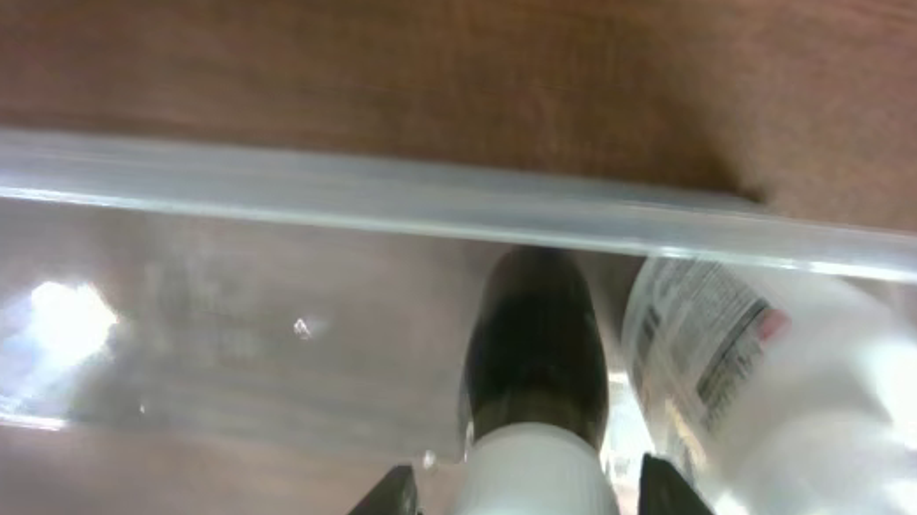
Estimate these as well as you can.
Which way should someone move the white bottle at (789, 378) so it appears centred left-to-right in the photo, with the camera unchanged?
left
Gripper should avoid the white bottle at (789, 378). Up or down in the image?
down
